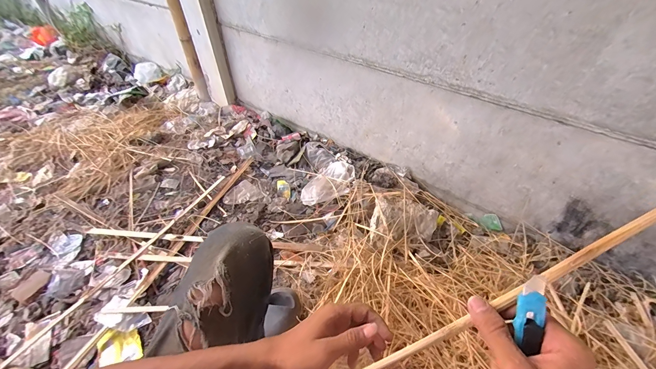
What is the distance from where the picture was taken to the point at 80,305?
0.831m

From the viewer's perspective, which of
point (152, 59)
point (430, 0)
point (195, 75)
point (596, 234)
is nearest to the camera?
point (430, 0)

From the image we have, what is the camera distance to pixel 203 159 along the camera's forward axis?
1.283 meters

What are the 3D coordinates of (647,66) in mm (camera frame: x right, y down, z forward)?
(652, -242, 571)

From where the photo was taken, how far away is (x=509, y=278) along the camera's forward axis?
83.9 centimetres

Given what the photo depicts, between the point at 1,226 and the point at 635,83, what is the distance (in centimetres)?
190.3

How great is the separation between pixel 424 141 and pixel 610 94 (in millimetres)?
476

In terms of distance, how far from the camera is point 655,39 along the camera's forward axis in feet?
1.791

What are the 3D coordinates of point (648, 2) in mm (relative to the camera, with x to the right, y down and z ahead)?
(601, -341, 524)

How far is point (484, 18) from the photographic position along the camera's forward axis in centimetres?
69.5

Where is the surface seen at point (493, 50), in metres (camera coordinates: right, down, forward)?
(0.426, -0.345, 0.720)

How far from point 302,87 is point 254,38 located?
289 mm

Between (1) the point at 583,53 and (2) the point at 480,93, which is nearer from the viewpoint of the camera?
(1) the point at 583,53

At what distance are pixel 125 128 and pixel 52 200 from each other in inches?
17.21

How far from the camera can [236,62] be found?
1422mm

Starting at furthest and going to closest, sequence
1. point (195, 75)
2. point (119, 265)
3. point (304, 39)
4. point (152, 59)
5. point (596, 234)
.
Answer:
1. point (152, 59)
2. point (195, 75)
3. point (304, 39)
4. point (119, 265)
5. point (596, 234)

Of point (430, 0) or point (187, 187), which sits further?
point (187, 187)

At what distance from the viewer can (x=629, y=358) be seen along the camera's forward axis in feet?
2.260

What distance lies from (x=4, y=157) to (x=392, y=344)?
1.726 meters

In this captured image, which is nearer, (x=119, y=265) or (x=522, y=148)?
(x=522, y=148)

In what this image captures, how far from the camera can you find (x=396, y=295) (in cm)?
81.1

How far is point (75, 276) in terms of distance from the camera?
897mm

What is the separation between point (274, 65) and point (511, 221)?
1129 mm
